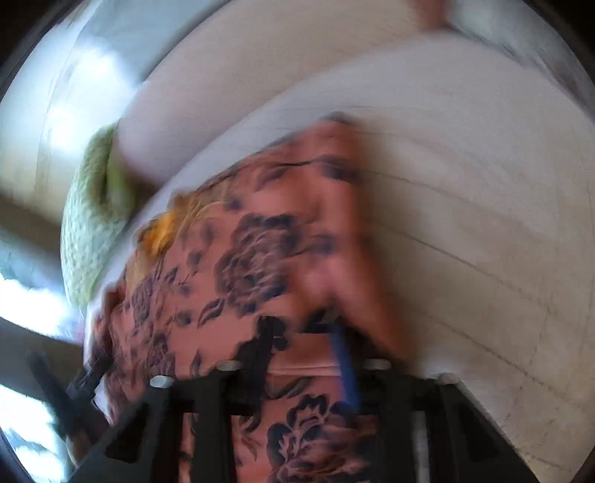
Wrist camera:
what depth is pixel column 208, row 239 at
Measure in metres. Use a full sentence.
The estimated depth of pixel column 208, row 239 from the camera is 0.197 metres.

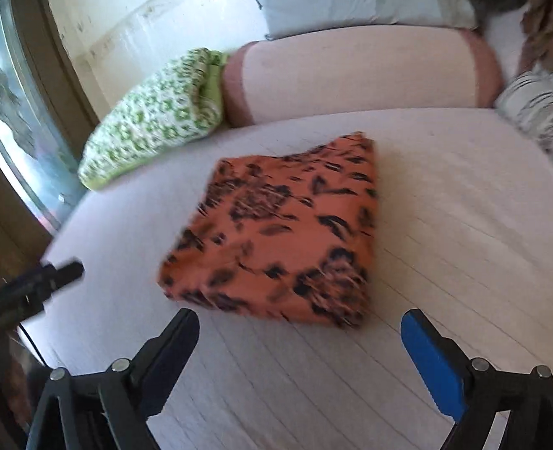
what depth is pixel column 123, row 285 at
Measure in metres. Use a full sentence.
The estimated depth of pixel column 123, row 285 from the camera is 0.349 metres.

